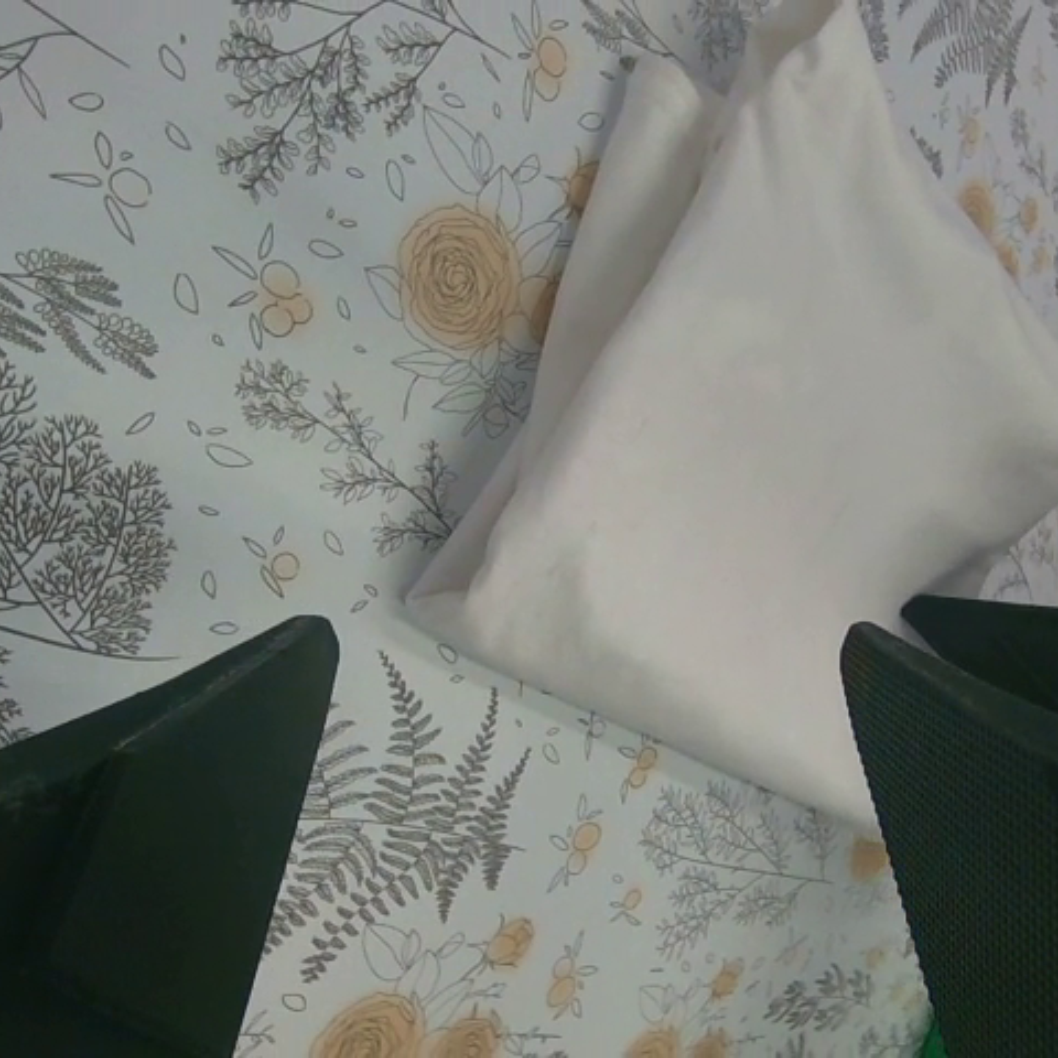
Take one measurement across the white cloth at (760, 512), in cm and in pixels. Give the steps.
Actual size ≈ 21.6 cm
Endpoints: (661, 737), (918, 159)
Apparent size = √((918 − 661)² + (737 − 159)²) = 633 px
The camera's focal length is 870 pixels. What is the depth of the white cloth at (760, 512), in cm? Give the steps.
Depth = focal length × actual size / apparent size = 870 × 21.6 / 633 = 29.7 cm
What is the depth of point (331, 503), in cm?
23.0
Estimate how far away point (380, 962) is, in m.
0.264
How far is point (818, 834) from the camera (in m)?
0.416
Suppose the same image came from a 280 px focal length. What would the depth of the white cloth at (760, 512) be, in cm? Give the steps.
Depth = focal length × actual size / apparent size = 280 × 21.6 / 633 = 9.6 cm
